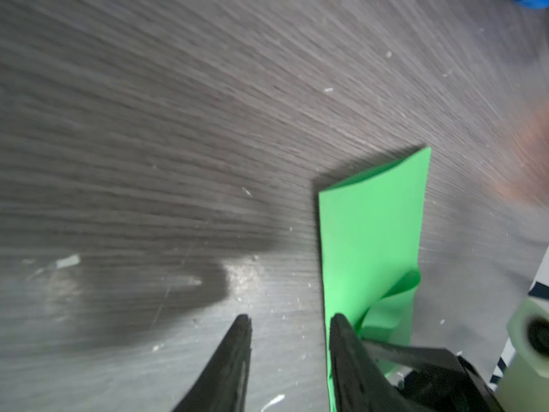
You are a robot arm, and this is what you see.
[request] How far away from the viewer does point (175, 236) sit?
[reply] I'd estimate 9.0 centimeters.
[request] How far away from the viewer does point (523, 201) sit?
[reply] I'd estimate 27.4 centimeters.
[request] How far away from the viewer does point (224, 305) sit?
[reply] I'd estimate 10.9 centimeters.
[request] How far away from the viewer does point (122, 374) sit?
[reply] I'd estimate 9.6 centimeters.
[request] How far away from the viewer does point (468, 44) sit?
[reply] I'd estimate 14.0 centimeters.
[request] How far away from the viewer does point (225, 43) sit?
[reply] I'd estimate 7.9 centimeters.
